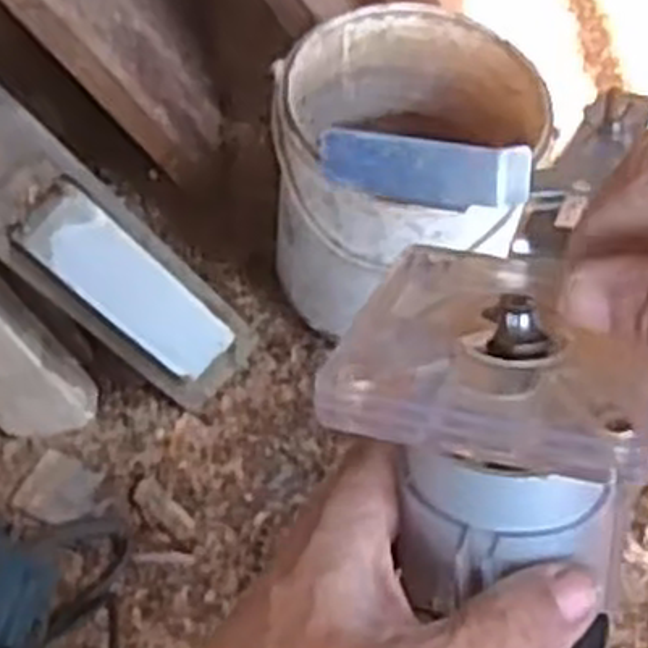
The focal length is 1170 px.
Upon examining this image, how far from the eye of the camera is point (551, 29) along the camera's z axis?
3.386 feet

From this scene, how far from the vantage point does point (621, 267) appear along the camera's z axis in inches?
10.93

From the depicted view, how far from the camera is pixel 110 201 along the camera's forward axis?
75.0cm

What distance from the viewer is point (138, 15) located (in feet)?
2.894

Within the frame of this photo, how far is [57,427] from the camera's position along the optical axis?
0.848 metres

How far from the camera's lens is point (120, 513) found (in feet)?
2.669

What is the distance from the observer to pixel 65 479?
2.742 ft

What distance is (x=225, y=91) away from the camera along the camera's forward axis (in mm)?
1006

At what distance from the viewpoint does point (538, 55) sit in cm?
101.0

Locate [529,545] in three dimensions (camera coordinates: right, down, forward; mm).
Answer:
(57, 62, 325)
